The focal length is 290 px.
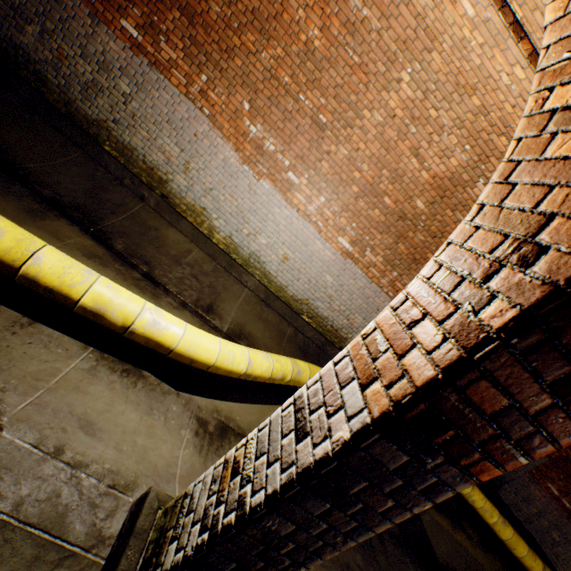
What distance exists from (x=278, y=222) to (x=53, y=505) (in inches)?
192

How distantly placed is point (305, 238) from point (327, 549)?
5.00m

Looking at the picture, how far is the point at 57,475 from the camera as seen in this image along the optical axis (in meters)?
1.71

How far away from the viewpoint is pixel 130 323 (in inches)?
110

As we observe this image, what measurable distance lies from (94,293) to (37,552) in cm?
183

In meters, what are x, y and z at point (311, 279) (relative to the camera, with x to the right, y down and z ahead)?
(0.56, -0.12, 6.09)

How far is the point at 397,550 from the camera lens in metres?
4.00

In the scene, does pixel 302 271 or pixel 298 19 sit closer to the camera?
pixel 298 19

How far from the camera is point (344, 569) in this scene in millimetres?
2949

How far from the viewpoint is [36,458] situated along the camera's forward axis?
1697mm

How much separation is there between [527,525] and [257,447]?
1092cm

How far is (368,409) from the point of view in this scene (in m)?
1.00

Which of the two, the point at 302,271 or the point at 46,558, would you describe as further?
the point at 302,271

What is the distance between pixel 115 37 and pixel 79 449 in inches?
231

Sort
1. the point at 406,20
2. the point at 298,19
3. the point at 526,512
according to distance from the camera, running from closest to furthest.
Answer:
the point at 406,20 < the point at 298,19 < the point at 526,512

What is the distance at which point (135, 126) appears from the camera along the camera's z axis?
16.5 feet

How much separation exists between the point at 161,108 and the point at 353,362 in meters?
5.57

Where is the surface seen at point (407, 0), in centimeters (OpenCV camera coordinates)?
(132, -308, 309)

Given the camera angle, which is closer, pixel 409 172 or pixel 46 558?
pixel 46 558

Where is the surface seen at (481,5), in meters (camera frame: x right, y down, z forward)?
(1.65, -2.36, 2.41)

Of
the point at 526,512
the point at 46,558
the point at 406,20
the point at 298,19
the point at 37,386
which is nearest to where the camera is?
the point at 46,558

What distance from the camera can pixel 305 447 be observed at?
1122mm

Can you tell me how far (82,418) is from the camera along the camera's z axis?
7.22 ft
